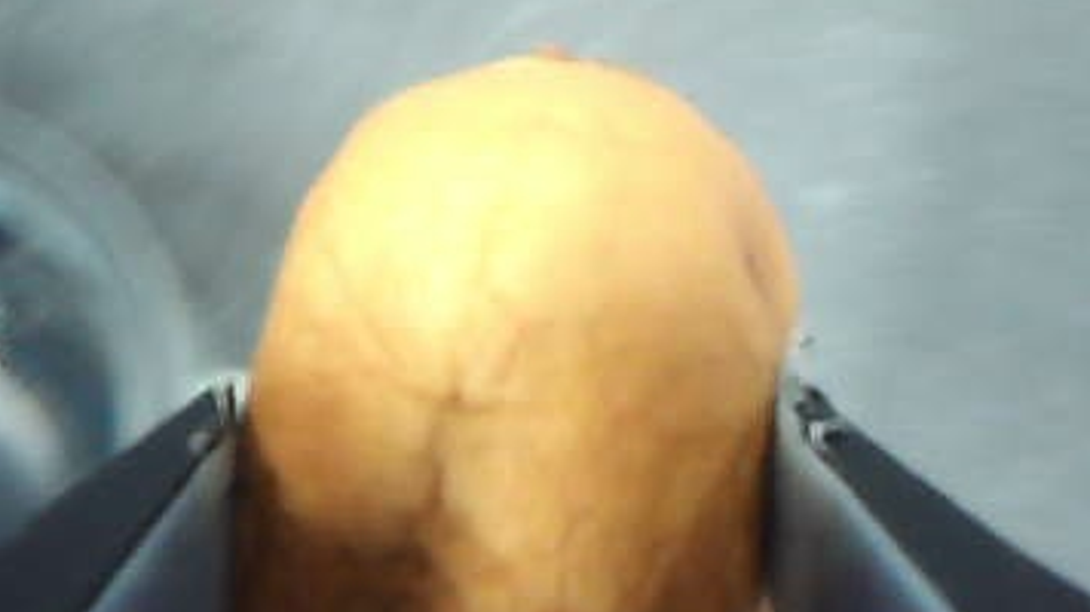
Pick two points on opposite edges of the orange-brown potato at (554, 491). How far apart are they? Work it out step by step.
Actual size: about 4.5 cm
Endpoints: (241, 452), (761, 518)
Apparent size = sqrt((761 - 241)^2 + (518 - 452)^2) = 524 px
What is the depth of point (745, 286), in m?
0.119
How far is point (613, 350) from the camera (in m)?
0.108
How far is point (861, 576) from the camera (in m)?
0.101
